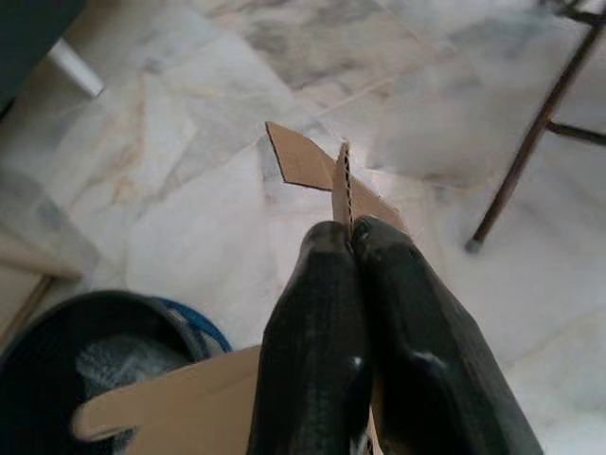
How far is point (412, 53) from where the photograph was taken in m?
0.870

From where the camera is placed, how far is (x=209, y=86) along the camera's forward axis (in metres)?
0.910

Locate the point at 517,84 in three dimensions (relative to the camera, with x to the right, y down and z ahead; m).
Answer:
(0.464, -0.304, 0.827)

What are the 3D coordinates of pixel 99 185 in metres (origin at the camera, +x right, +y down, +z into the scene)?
(-0.460, -0.090, 0.867)

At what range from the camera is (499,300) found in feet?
2.177

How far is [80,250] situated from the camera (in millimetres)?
828

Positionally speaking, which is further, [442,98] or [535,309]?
[442,98]

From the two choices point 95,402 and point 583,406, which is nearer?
point 95,402

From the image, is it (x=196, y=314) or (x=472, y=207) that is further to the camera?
(x=472, y=207)

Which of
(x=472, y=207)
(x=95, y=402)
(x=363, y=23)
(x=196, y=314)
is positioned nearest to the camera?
(x=95, y=402)

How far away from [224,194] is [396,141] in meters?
0.381

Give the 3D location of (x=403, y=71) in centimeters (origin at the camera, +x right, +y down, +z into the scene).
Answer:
(22.6, -34.5, 85.9)

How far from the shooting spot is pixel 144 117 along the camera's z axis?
908mm

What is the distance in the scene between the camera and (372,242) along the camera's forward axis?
0.073m

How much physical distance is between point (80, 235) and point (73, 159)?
19.3 centimetres

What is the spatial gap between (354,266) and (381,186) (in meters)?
0.731

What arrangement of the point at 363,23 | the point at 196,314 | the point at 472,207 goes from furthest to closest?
the point at 363,23
the point at 472,207
the point at 196,314

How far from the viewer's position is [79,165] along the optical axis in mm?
891

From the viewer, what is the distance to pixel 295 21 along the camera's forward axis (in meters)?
0.938

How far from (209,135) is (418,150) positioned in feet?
1.513

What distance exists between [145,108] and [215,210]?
333 millimetres

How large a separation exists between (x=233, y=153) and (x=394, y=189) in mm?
356

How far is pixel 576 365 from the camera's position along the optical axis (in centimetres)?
61.9
